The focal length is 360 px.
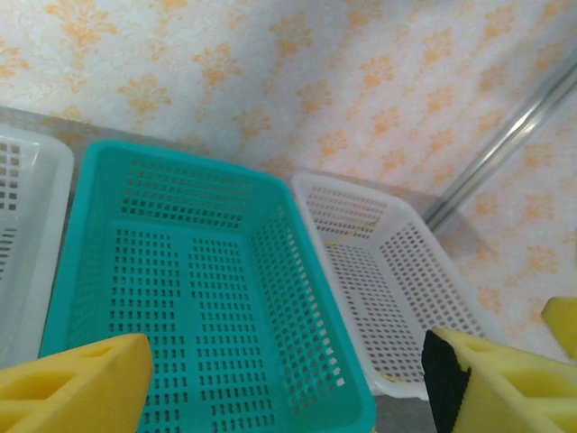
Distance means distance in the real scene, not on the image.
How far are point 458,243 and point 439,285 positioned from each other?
23.4 cm

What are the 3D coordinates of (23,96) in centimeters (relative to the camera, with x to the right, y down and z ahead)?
(-28.1, -13.0, 37.9)

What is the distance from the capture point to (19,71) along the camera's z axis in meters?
0.361

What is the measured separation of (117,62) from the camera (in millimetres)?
385

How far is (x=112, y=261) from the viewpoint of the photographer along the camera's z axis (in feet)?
1.375

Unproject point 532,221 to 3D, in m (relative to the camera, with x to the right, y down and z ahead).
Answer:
(0.452, 0.007, 0.640)

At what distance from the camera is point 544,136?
2.083 ft

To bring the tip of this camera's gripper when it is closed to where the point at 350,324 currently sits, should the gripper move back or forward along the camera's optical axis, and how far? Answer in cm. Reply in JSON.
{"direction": "forward", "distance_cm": 27.8}

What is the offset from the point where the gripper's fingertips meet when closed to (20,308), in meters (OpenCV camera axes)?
(-0.197, 0.033, 0.167)

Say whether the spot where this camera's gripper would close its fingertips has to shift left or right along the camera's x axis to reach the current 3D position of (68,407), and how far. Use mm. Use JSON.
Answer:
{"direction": "left", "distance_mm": 38}

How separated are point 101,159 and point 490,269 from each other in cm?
70.2

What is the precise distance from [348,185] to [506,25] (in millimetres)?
323

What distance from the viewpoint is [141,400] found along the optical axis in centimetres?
8.7

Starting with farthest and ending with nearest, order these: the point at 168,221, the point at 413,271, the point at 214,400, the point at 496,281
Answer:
the point at 496,281 → the point at 413,271 → the point at 168,221 → the point at 214,400

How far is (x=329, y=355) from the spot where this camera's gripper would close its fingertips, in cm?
28.7

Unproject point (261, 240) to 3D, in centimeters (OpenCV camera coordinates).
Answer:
(-3.2, 3.3, 51.2)

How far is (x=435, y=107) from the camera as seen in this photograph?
1.905ft

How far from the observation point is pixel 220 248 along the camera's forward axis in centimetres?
51.2

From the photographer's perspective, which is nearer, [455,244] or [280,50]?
[280,50]

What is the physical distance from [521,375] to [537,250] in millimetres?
692

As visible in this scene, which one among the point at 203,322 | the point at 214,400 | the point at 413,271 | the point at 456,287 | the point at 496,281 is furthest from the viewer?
the point at 496,281

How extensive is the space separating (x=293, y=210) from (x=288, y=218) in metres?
0.013

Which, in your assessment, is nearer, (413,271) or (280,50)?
(280,50)

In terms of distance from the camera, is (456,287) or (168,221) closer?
(168,221)

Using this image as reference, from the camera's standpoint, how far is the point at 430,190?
2.446ft

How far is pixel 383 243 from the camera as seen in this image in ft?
2.204

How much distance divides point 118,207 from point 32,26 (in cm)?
20.8
